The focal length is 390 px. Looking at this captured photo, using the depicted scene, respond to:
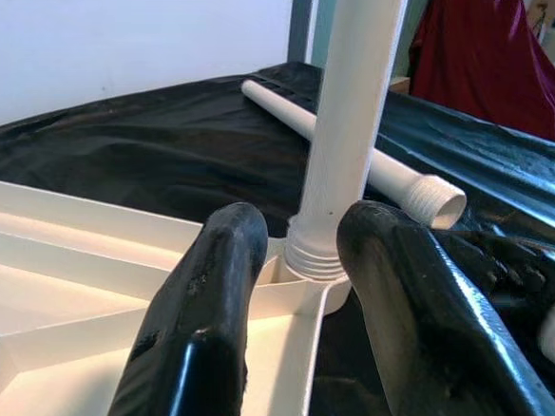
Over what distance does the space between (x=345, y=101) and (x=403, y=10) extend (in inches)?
1.94

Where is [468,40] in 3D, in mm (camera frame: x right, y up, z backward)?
(462, 407, -925)

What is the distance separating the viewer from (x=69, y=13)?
0.47 metres

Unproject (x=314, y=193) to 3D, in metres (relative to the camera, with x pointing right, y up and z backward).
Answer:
(0.022, 0.009, -0.228)

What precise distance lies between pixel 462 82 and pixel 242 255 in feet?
3.36

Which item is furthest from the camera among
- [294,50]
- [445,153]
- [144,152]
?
[294,50]

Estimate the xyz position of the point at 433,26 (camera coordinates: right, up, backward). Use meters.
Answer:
(0.387, 0.450, -0.943)

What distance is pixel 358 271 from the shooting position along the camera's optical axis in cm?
8.9

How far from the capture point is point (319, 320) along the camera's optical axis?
0.696ft

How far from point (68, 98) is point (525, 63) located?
0.93 metres

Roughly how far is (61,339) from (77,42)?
17.00 inches

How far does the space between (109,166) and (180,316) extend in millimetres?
351

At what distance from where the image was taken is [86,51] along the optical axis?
0.50 metres

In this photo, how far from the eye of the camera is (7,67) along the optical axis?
438 millimetres

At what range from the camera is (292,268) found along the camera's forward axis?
0.25m

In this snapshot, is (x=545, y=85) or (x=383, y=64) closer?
(x=383, y=64)

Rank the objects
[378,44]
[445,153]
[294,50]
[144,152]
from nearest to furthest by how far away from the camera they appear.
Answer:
[378,44] < [144,152] < [445,153] < [294,50]

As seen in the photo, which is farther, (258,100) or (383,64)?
(258,100)

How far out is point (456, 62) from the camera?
3.056 ft

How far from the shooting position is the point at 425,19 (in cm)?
95.9

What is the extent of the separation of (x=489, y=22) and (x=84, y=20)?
2.870ft

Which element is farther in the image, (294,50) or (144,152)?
(294,50)

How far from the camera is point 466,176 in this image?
465 mm
